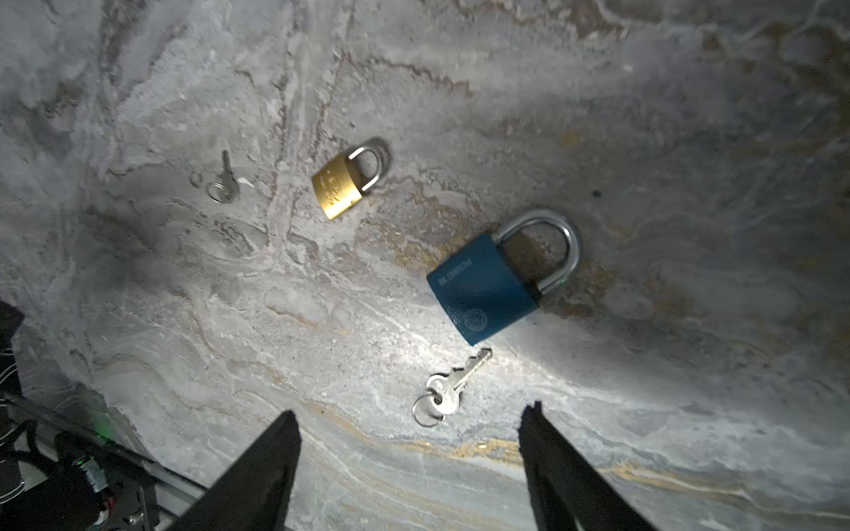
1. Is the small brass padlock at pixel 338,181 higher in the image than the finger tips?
yes
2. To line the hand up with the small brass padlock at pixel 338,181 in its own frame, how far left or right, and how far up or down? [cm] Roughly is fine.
3 to the left, 5 up
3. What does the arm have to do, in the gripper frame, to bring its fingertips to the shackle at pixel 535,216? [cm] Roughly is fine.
5 to the right, 5 up, 5 forward
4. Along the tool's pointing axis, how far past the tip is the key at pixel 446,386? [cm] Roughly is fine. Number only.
5
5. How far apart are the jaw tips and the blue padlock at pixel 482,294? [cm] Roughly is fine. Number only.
6
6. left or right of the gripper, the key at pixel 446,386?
right
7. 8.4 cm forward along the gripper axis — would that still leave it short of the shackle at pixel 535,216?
no
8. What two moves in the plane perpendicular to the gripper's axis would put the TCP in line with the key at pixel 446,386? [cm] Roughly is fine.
2 to the right, 4 down
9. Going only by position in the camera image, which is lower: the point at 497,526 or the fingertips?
the point at 497,526
